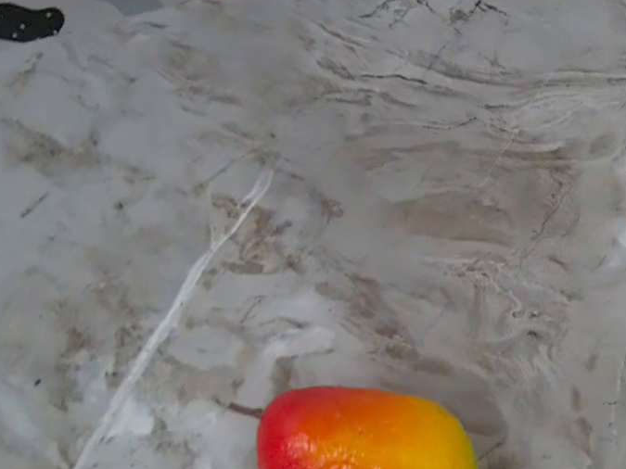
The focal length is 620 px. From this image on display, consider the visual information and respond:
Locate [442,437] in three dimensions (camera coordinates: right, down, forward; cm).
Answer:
(4.4, 6.5, 20.5)

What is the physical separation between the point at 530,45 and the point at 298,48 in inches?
5.33

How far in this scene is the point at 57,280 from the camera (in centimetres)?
32.6

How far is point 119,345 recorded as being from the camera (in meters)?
0.298

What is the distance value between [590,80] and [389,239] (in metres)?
0.151

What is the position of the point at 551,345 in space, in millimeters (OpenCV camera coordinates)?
(102, 44, 252)

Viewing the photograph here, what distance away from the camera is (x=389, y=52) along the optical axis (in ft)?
1.260

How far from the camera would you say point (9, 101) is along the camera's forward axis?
0.410 metres

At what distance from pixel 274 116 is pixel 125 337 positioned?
13.7 centimetres

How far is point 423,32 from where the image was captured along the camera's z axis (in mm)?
390

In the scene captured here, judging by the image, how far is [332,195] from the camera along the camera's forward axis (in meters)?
0.327

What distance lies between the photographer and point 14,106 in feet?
1.337

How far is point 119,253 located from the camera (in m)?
0.330

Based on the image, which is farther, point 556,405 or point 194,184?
point 194,184

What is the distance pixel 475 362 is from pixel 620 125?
0.516 ft

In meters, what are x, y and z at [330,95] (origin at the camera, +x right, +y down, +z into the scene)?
(0.014, -0.070, 0.371)

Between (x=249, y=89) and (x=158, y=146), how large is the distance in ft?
0.191

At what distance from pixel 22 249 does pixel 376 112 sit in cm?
18.3

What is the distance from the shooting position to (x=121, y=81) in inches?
15.97
